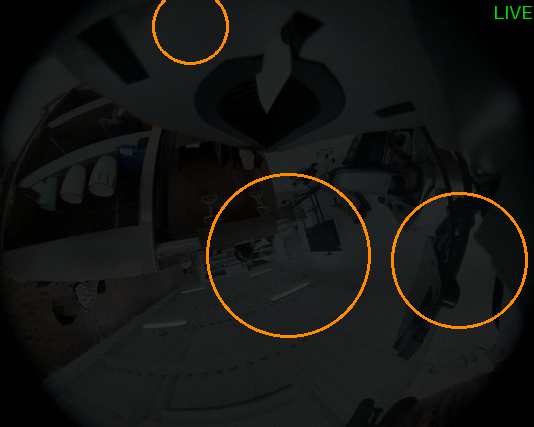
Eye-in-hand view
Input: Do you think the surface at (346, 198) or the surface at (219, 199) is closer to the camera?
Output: surface at (219, 199)
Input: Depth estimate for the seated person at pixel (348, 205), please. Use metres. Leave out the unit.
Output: 2.27
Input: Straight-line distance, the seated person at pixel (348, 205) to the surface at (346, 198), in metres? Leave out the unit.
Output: 0.14
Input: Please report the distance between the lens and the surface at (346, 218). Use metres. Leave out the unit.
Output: 2.71
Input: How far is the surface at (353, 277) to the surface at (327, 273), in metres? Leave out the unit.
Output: 0.81
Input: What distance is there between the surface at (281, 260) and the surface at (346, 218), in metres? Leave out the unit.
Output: 2.86
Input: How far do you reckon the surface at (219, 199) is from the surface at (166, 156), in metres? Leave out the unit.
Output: 0.18
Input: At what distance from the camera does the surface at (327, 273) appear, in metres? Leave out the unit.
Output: 3.36
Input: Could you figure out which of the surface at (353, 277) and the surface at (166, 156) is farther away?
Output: surface at (353, 277)
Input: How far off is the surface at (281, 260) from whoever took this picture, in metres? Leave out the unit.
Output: 4.65
